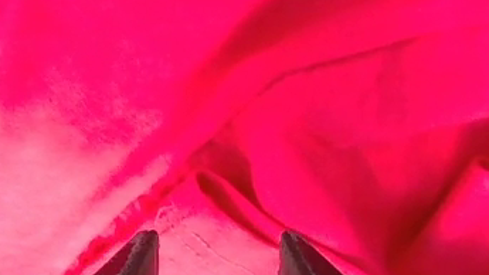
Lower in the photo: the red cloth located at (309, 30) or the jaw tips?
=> The jaw tips.
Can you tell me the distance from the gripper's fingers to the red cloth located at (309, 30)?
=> Around 6 cm.
